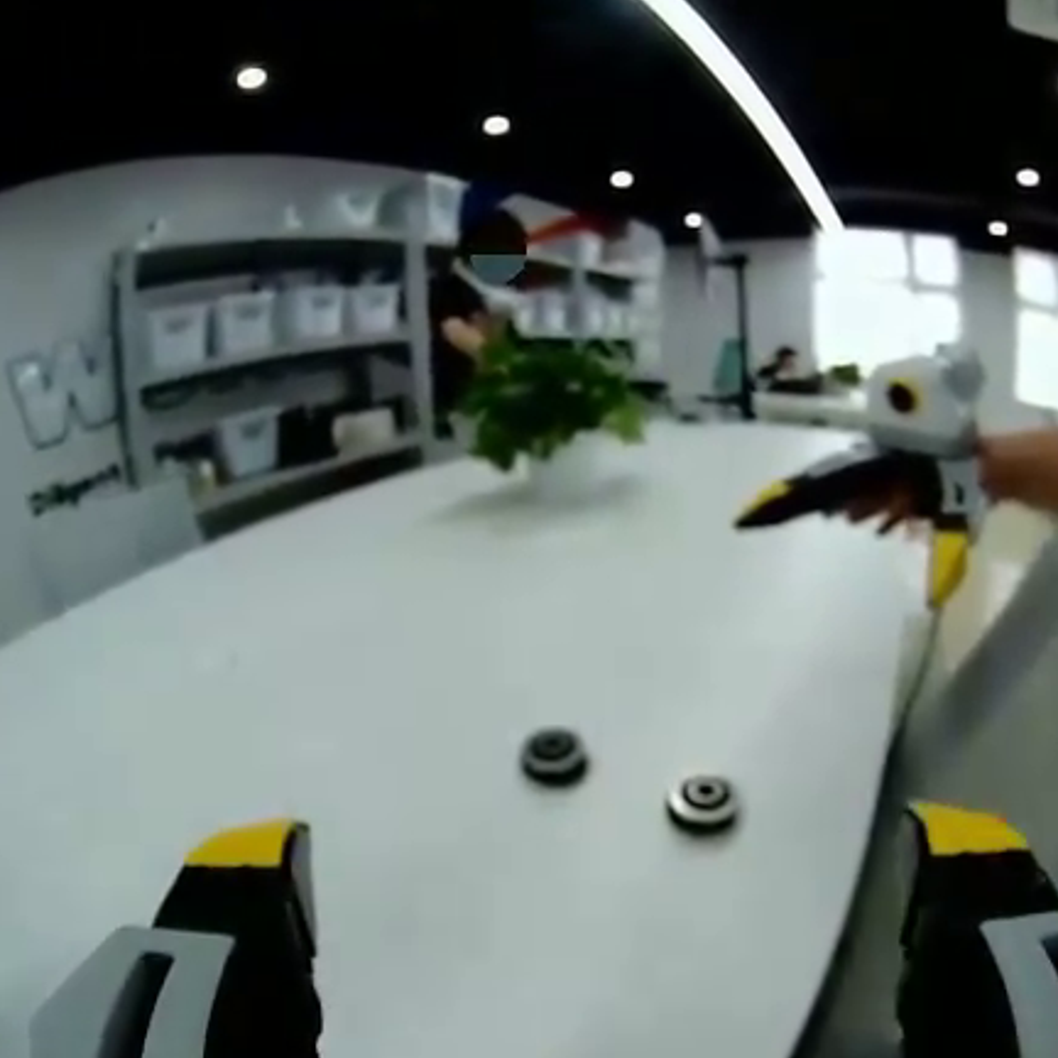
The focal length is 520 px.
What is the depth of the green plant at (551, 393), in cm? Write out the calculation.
Physical size ≈ 27.9 cm
Endpoints: (464, 412), (625, 378)
Apparent size = √((625 − 464)² + (412 − 378)²) = 165 px
Distance = focal length × physical size ÷ apparent size = 520 × 27.9 ÷ 165 = 87.9 cm
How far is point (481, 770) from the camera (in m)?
0.331
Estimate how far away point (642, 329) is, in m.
3.966
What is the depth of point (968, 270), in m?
3.069
